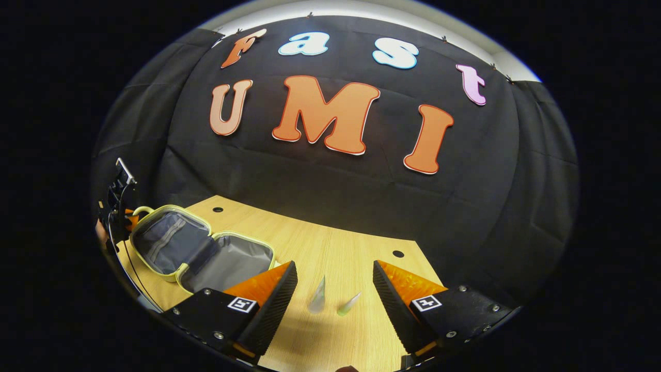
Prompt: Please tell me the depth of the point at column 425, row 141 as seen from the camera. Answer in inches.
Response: Somewhere near 20.4 inches.

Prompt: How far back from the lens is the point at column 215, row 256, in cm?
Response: I'd say 36.9 centimetres.

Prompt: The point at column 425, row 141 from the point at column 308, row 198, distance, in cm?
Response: My estimate is 52.6 centimetres.

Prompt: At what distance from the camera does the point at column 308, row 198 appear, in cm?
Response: It's 68.0 centimetres away.

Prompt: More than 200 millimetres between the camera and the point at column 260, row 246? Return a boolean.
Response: True

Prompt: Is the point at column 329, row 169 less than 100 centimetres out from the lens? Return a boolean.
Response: True

